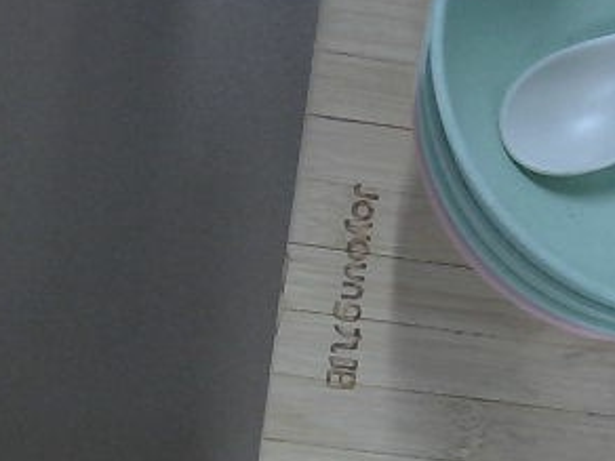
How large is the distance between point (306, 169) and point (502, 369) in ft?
0.317

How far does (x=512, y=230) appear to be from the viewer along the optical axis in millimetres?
227

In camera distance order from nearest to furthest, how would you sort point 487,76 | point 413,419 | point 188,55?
point 487,76 < point 413,419 < point 188,55

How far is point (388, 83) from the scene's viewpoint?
342 millimetres

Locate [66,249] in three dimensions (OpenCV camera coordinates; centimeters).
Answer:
(-8.2, 0.7, 34.7)

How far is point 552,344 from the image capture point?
0.331 meters

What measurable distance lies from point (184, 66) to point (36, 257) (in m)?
0.084

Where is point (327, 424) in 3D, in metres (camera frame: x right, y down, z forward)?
(0.007, 0.066, 0.330)

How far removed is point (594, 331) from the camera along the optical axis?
263mm

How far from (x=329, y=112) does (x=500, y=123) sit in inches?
3.08

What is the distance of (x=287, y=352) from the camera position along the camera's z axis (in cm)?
33.3

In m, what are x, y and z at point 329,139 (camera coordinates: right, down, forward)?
(0.008, -0.031, 0.340)

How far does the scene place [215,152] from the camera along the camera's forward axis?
349 millimetres

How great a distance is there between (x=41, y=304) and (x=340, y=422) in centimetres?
11.0

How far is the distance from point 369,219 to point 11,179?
12.4 centimetres

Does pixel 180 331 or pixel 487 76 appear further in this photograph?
pixel 180 331

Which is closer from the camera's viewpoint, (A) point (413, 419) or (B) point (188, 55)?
(A) point (413, 419)

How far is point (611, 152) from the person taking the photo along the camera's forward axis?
0.890ft

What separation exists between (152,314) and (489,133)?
13.7cm

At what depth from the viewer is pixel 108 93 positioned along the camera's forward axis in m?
0.353

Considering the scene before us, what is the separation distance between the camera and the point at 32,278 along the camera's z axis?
347mm

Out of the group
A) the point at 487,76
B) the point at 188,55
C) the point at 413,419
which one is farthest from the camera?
the point at 188,55
